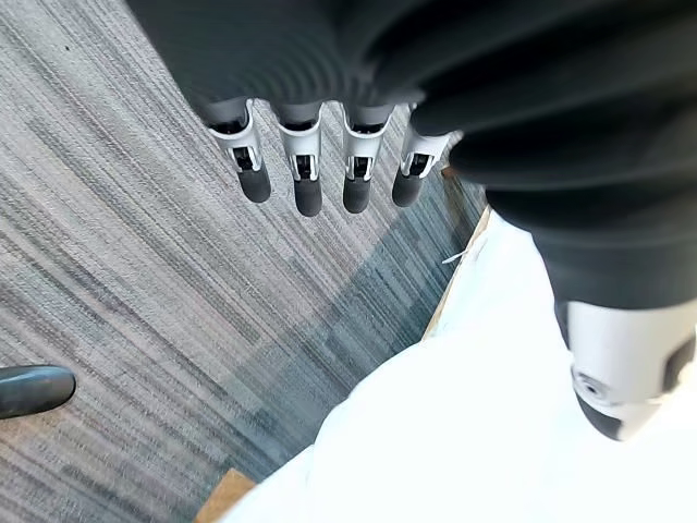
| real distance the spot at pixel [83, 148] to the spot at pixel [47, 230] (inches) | 5.4 |
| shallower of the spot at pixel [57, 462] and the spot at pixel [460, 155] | spot at pixel [460, 155] |
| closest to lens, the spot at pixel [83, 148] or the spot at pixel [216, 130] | spot at pixel [216, 130] |
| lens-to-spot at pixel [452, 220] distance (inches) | 46.7 |
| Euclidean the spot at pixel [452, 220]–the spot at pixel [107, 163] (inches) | 38.4 |
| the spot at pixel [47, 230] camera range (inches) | 18.8 |
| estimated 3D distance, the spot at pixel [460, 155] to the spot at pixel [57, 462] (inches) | 24.6 |
